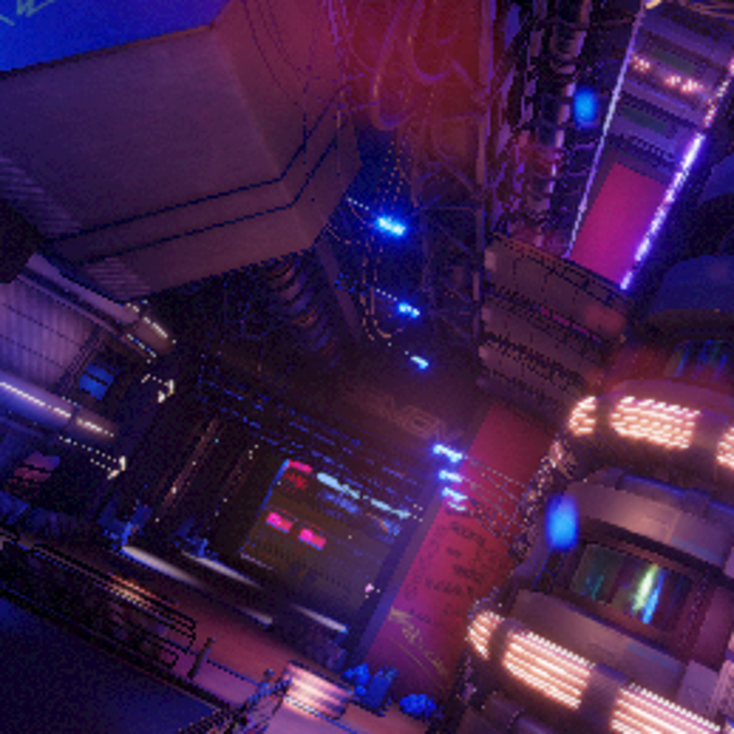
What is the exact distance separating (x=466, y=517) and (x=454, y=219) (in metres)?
16.3

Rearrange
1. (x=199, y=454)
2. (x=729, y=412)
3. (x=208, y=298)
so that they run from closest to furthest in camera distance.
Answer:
(x=729, y=412) → (x=208, y=298) → (x=199, y=454)

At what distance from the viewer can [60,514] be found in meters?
39.3

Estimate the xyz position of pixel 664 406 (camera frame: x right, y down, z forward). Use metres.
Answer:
(5.54, 0.75, 16.15)

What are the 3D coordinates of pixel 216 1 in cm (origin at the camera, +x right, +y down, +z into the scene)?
(-228, -593, 1508)

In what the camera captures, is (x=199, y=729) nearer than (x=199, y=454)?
Yes

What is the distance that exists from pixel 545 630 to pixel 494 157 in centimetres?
1222

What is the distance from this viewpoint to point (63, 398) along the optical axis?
39.3m

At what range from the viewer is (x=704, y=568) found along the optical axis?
15459mm

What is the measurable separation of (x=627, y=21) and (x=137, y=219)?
12.1 m

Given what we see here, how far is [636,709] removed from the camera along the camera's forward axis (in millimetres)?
14259

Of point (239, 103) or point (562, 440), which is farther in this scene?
point (562, 440)

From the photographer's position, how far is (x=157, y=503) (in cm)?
5203

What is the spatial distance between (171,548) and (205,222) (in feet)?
109

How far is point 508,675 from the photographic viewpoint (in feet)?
53.8

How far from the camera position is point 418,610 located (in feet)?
127

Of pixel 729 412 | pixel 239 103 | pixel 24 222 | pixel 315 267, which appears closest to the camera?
pixel 729 412

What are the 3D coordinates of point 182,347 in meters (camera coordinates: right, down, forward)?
(-7.83, -1.09, 44.61)

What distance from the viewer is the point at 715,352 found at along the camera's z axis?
1751cm

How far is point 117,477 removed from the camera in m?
45.7

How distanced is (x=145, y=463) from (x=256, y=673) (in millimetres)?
19662

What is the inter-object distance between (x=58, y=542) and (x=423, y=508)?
559 inches

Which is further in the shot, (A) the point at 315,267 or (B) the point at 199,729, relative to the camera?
(A) the point at 315,267
